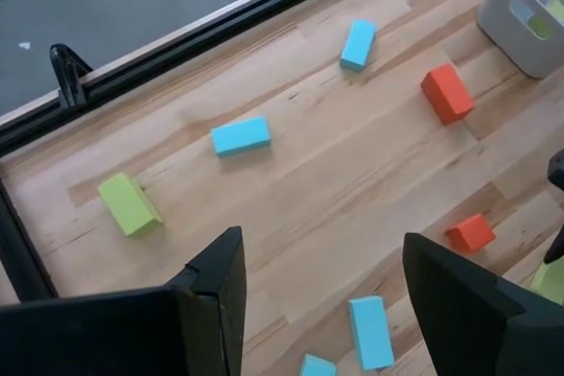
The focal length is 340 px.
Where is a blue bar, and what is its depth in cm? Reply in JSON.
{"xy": [362, 30], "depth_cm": 41.2}
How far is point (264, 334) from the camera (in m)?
0.333
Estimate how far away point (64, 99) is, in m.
0.353
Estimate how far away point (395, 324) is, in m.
0.344
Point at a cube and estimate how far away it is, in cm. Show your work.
Pixel: (469, 235)
Edges: (462, 221), (478, 249)
Size in the image = sqrt((478 - 462)^2 + (249 - 221)^2) = 32 px
Physical size: about 3.2 cm
Distance = focal length * physical size / size in the image = 340 * 3.2 / 32 = 34.0 cm
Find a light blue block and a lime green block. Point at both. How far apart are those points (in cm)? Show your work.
Light blue block: pixel (367, 314), depth: about 32.4 cm
Lime green block: pixel (125, 200), depth: about 32.9 cm
Offset in the image plane: about 25.9 cm
Depth offset = 32.9 - 32.4 = 0.5 cm
Total distance = sqrt(offset in the image plane^2 + depth offset^2) = sqrt(25.9^2 + 0.5^2) = 25.9 cm
